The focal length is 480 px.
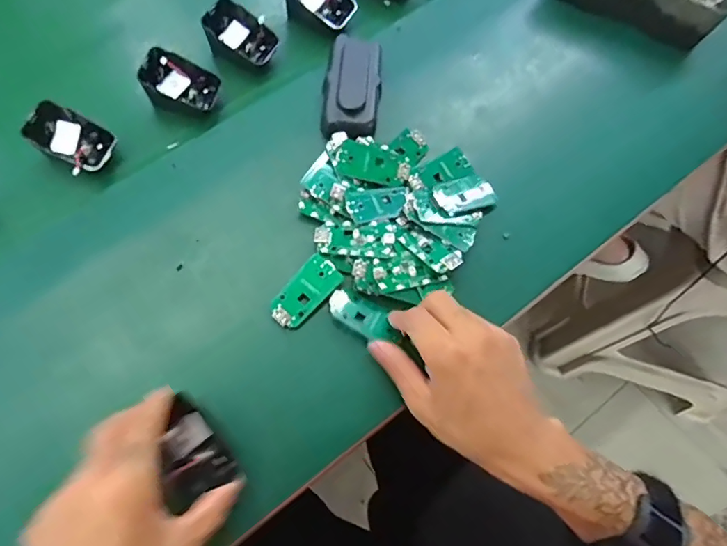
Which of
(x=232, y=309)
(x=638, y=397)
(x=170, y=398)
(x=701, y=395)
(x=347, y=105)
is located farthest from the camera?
(x=638, y=397)

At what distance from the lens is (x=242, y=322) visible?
0.37 m

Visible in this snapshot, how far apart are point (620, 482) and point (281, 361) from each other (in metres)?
0.24

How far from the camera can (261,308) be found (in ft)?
1.24

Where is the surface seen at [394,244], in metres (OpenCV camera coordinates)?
(0.022, -0.022, 0.398)

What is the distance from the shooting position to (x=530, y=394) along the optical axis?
13.59 inches

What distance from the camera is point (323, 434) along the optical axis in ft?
1.16

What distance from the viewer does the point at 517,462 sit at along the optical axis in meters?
0.32

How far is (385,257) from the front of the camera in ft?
1.29

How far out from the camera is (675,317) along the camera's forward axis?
867 mm

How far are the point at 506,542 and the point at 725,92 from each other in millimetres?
571

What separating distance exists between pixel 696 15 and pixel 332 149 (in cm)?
39.1

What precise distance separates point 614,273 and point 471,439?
84.6 centimetres

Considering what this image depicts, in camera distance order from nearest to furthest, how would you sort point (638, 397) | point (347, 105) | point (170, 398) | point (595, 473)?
point (170, 398), point (595, 473), point (347, 105), point (638, 397)

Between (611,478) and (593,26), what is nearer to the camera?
(611,478)

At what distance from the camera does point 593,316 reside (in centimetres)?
113.2

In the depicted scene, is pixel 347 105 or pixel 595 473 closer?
pixel 595 473

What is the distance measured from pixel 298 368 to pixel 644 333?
0.79 m

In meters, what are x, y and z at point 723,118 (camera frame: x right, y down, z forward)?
(0.372, -0.161, 0.564)

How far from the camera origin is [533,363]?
1179 millimetres

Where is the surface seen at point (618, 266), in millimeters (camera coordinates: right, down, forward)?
(498, -10, 1032)

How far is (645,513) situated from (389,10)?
51.1 cm
